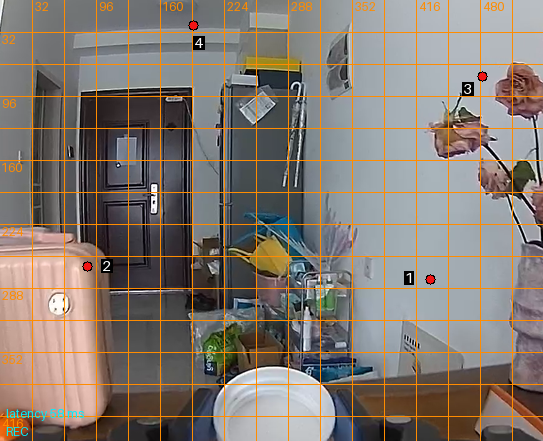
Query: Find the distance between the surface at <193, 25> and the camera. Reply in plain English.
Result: Its depth is about 416.4 centimeters.
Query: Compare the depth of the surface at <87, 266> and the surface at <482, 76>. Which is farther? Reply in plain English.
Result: The surface at <482, 76> is the farther one.
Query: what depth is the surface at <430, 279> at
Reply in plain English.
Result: Depth: 148.3 centimeters.
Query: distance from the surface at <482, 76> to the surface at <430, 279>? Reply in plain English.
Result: Roughly 68.1 centimeters in a straight line.
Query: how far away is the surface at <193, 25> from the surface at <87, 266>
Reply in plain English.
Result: 415.4 centimeters
